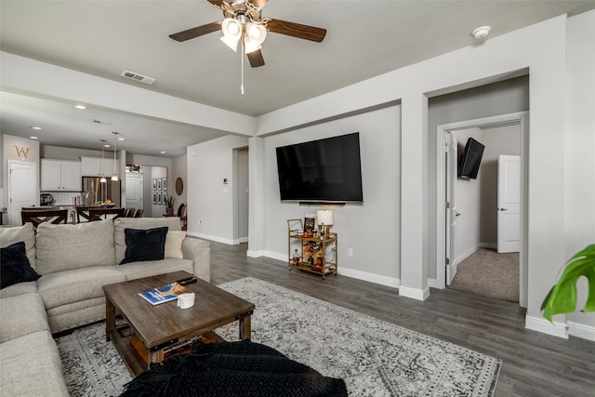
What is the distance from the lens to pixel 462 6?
7.14 feet

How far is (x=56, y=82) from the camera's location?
10.0 feet

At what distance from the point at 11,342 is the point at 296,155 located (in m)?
3.68

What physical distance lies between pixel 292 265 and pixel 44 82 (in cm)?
387

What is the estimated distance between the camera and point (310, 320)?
262 centimetres

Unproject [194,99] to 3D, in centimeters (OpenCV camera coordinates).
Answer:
(-160, -153, 419)

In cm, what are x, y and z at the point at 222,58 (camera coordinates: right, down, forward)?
(-82, -153, 295)

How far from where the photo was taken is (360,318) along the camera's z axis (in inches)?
104

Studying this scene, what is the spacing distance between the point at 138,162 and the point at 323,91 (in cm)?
821

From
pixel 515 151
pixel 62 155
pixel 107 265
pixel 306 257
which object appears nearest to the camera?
pixel 107 265

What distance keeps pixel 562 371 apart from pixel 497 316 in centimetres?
84

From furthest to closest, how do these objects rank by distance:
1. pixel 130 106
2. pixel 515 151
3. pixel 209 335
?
pixel 515 151 → pixel 130 106 → pixel 209 335

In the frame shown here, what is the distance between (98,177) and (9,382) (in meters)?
8.96

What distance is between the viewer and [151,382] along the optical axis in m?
0.92

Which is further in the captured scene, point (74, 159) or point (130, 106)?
point (74, 159)

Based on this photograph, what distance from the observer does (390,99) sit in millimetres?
3334

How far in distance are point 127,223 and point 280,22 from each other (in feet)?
9.11

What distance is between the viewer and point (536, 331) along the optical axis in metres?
2.40

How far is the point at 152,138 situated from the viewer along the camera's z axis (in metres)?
6.78

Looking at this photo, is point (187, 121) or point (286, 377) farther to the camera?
point (187, 121)

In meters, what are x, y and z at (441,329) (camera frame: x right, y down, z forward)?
(1.30, 1.19, 2.45)

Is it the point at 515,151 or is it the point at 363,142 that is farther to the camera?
the point at 515,151

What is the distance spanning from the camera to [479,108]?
311 cm
